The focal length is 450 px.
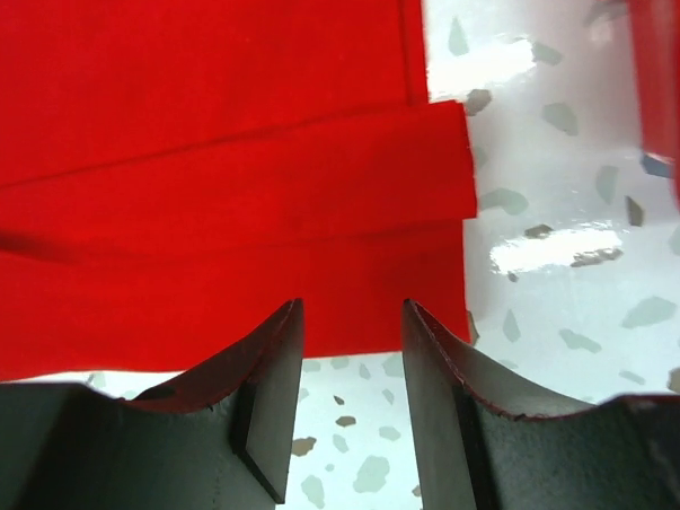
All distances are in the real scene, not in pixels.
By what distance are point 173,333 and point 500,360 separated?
0.160 metres

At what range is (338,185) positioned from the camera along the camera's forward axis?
188mm

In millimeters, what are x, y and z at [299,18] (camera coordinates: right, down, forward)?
(-16, -93, 175)

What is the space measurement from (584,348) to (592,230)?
0.052 meters

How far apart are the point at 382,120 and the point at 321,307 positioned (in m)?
0.087

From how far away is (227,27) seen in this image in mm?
182

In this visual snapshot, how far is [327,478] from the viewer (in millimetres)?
237

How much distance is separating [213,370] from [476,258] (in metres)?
0.131

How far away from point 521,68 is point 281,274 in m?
0.130

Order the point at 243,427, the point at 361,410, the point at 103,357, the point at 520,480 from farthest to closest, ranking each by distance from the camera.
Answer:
the point at 103,357 > the point at 361,410 > the point at 243,427 > the point at 520,480

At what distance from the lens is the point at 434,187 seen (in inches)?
7.07

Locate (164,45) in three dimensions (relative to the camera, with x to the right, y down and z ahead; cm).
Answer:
(-7.5, -8.9, 19.0)

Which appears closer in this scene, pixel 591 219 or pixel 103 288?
pixel 591 219

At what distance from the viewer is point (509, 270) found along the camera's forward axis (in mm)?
185

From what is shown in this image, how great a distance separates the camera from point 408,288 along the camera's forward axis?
192mm

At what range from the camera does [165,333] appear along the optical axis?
228 millimetres

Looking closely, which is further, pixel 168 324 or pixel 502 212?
pixel 168 324

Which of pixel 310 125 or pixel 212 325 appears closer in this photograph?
pixel 310 125

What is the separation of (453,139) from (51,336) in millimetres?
234

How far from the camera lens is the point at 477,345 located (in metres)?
0.198

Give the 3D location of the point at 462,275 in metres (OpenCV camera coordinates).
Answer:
(0.052, 0.009, 0.186)

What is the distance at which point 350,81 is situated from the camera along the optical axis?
6.96 inches

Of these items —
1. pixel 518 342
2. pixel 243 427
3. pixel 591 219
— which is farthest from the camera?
pixel 518 342
